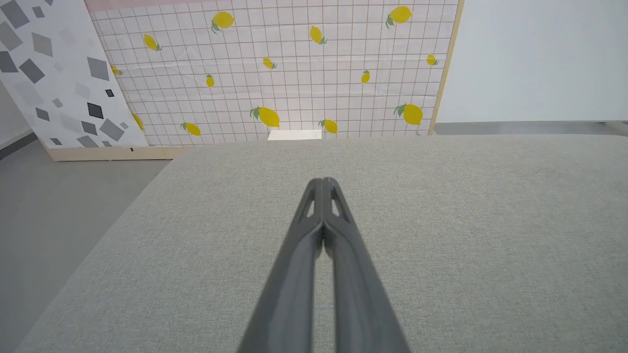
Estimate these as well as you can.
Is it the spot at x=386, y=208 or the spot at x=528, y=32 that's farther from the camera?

the spot at x=528, y=32

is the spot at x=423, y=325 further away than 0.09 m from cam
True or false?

true

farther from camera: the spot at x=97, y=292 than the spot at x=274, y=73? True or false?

false

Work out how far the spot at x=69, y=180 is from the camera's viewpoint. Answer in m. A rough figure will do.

1.04 m

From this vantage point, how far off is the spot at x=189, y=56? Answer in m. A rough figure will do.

0.85 m

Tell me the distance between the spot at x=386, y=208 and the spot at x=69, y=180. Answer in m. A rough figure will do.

1.40 m

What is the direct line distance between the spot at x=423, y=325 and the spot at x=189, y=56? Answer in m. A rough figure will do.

1.01 m

